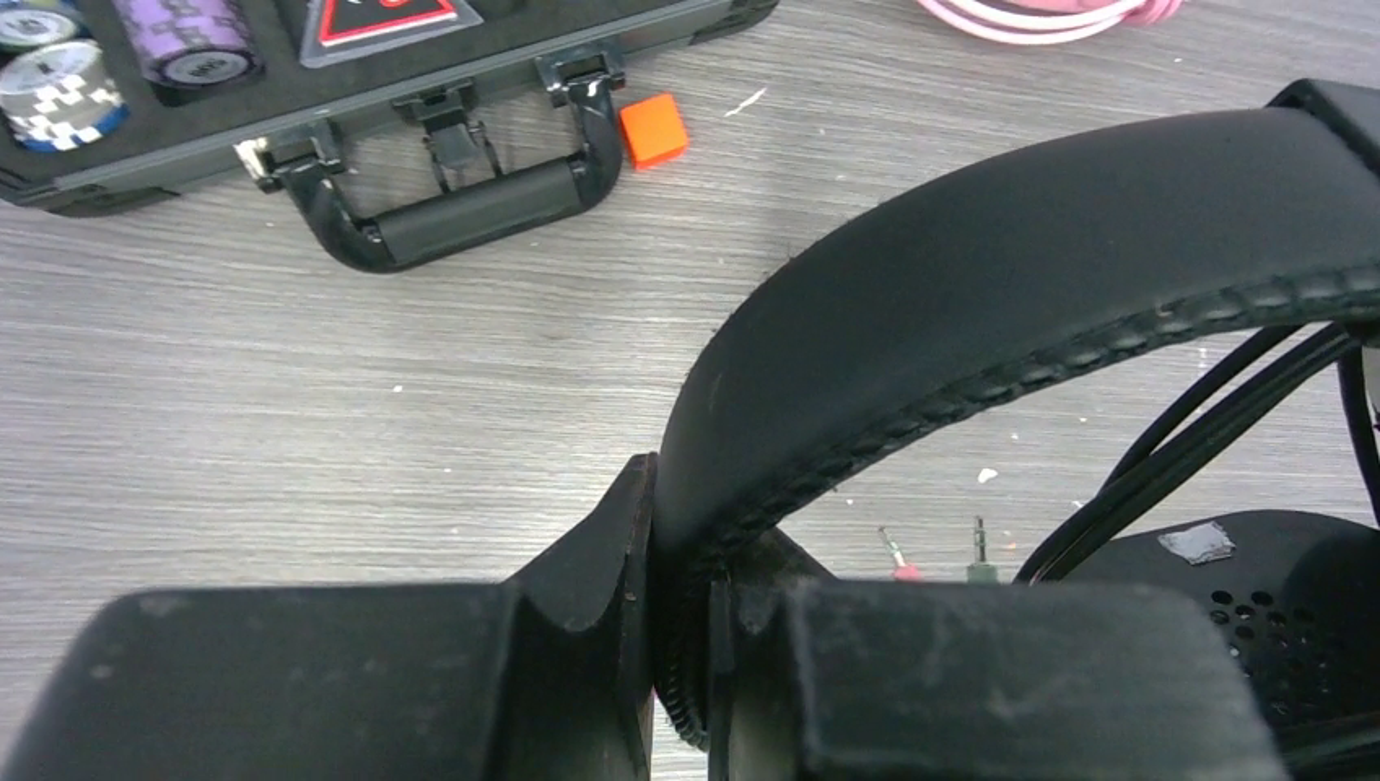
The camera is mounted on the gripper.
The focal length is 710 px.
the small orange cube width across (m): 0.03
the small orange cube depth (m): 0.32
